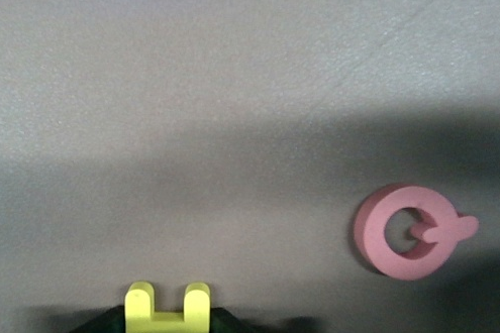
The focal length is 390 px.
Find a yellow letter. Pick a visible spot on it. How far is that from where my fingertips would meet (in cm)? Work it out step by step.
Where the fingertips would meet: at (170, 327), depth ≈ 16.4 cm
Yellow letter: at (150, 327), depth ≈ 13.1 cm
Forward = object depth − fingertip depth = 13.1 − 16.4 = -3.3 cm
Right of the fingertips ≈ -0.5 cm
Down from the fingertips ≈ -1.3 cm
Straight-line distance = √(forward² + right² + down²) = √((-3.3)² + (-0.5)² + (-1.3)²) = 3.6 cm
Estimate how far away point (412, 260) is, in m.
0.132
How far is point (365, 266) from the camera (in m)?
0.140
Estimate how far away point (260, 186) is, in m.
0.137
